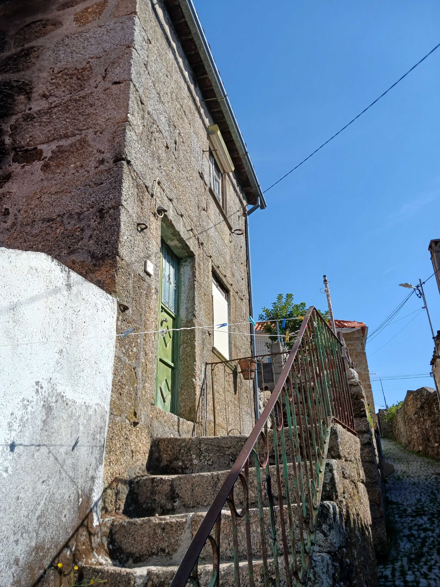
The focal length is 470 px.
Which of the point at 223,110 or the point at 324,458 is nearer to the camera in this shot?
the point at 324,458

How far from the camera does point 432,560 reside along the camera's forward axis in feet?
13.9

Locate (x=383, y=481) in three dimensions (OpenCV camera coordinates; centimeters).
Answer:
(266, 306, 773)

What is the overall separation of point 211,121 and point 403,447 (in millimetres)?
12690

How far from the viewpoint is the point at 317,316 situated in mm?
3691

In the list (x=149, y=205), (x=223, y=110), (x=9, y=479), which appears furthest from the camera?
(x=223, y=110)

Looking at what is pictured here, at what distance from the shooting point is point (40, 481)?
2355mm

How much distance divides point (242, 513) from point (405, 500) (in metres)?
6.41

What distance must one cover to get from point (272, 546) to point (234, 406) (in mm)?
3927

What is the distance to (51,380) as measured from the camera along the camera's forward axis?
2551 millimetres

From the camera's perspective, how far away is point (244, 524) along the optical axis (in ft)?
8.25

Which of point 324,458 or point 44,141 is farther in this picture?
point 44,141

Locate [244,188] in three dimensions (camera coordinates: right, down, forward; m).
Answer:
(0.44, -1.88, 8.54)

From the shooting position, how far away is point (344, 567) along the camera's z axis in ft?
7.61

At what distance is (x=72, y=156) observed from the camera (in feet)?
13.6

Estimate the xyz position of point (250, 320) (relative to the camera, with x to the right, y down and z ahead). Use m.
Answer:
(0.47, 0.40, 7.22)

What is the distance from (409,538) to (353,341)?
13.6 metres

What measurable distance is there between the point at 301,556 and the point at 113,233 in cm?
251

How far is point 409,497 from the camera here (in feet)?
23.8

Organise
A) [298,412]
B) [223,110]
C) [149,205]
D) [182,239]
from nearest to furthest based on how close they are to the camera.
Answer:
[298,412], [149,205], [182,239], [223,110]

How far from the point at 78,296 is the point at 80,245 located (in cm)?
90

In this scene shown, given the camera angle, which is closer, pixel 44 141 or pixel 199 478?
pixel 199 478

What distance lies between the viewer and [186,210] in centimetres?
527
